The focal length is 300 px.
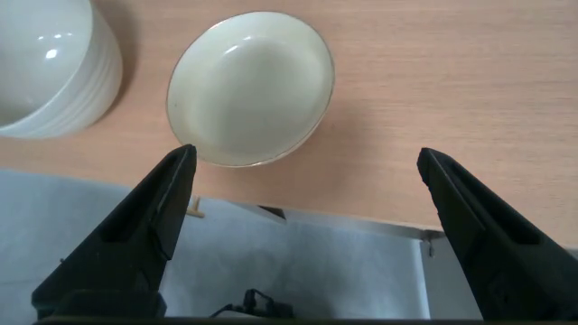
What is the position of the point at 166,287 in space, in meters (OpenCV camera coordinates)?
(-0.429, 0.447, 1.040)

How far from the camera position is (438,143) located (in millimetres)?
227

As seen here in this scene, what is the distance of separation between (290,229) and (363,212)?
0.799m

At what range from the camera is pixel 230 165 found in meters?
0.228

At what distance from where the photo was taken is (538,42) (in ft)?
0.749

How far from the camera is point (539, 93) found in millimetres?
220

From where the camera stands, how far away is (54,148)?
12.40 inches

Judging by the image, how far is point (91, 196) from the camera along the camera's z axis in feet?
2.427

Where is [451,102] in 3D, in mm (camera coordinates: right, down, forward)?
(129, -47, 232)

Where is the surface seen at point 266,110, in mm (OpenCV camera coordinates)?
(-19, -46, 265)

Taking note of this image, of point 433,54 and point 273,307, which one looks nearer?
point 433,54

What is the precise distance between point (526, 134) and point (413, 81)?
90mm

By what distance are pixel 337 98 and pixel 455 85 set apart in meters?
0.094

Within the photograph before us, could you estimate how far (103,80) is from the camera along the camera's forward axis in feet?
0.844

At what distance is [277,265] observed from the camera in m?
0.979

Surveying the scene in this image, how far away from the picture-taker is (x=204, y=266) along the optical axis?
1031 mm

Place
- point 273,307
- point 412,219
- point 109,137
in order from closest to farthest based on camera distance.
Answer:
point 412,219 → point 109,137 → point 273,307

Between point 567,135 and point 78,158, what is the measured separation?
429mm

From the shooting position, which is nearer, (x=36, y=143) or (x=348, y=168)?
(x=348, y=168)

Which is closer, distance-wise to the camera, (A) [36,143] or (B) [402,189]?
(B) [402,189]

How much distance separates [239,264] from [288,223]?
0.217 metres

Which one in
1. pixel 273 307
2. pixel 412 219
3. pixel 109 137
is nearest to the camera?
pixel 412 219

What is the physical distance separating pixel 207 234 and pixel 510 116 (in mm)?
999
